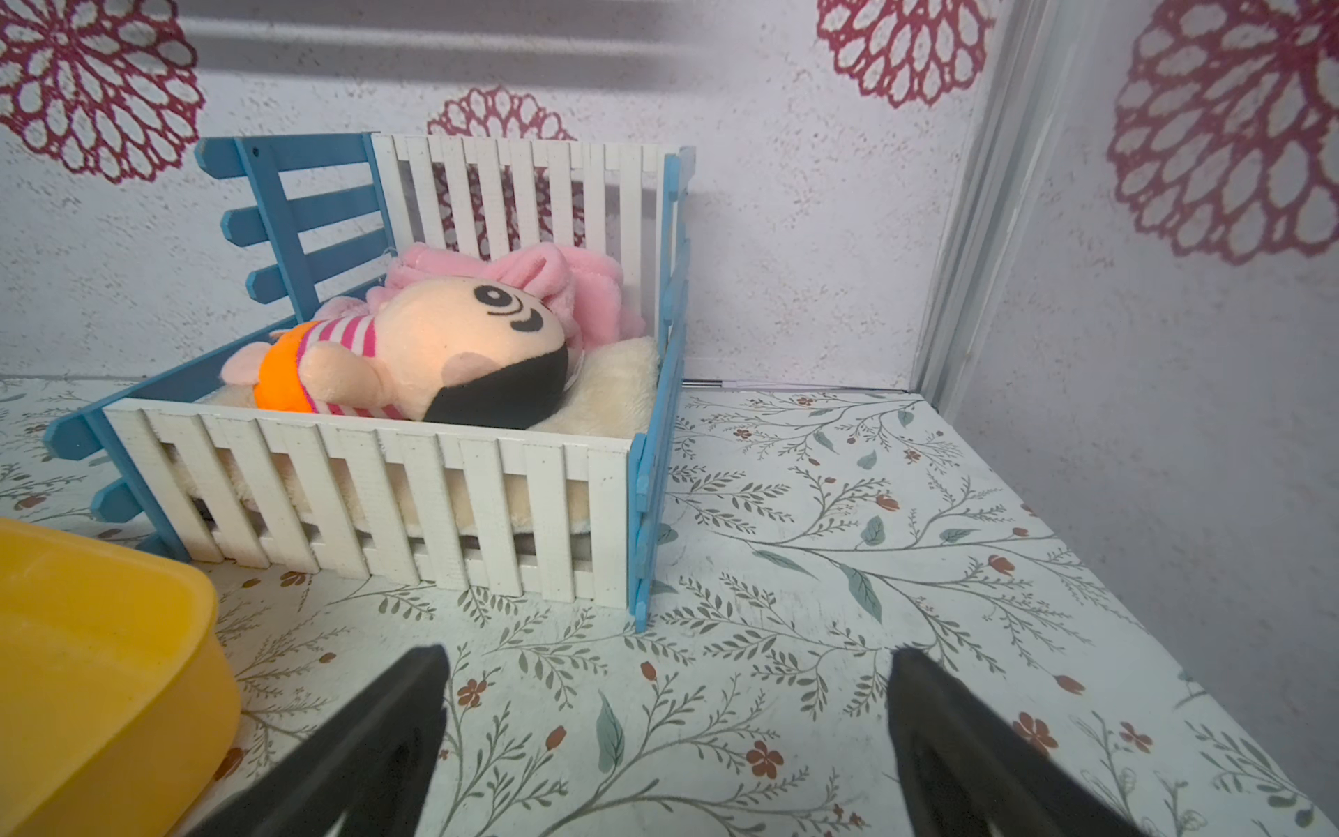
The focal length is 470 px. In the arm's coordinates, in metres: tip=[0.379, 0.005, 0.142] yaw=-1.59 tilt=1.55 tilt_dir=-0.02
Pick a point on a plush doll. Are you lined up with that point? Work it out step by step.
Plush doll: pixel (453, 350)
Going straight down, the gripper lands: below the picture
Gap right in the picture ≈ -0.114 m
Gap up in the picture ≈ 0.177 m
Picture right, in the arm's axes = (cos(yaw), sin(yaw)) = (cos(-1.59), sin(-1.59)) = (-0.019, -1.000)
Picture up, in the arm's axes = (-sin(yaw), cos(yaw)) = (1.000, -0.019)
Move = gap right × picture right + gap up × picture up = -0.114 × (-0.019, -1.000) + 0.177 × (1.000, -0.019) = (0.179, 0.111) m
New position = tip + move = (0.379, 0.005) + (0.179, 0.111) = (0.558, 0.116) m
Distance to move = √(0.179² + 0.111²) = 0.211 m
Lined up (within 0.02 m)? 0.211 ≥ 0.02, so no
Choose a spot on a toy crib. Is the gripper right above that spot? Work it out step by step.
Toy crib: pixel (150, 423)
Going straight down, the gripper lands: below the picture
Gap right in the picture ≈ -0.268 m
Gap up in the picture ≈ 0.151 m
Picture right, in the arm's axes = (cos(yaw), sin(yaw)) = (cos(-1.59), sin(-1.59)) = (-0.019, -1.000)
Picture up, in the arm's axes = (-sin(yaw), cos(yaw)) = (1.000, -0.019)
Move = gap right × picture right + gap up × picture up = -0.268 × (-0.019, -1.000) + 0.151 × (1.000, -0.019) = (0.156, 0.265) m
New position = tip + move = (0.379, 0.005) + (0.156, 0.265) = (0.535, 0.270) m
Distance to move = √(0.156² + 0.265²) = 0.308 m
Lined up (within 0.02 m)? 0.308 ≥ 0.02, so no
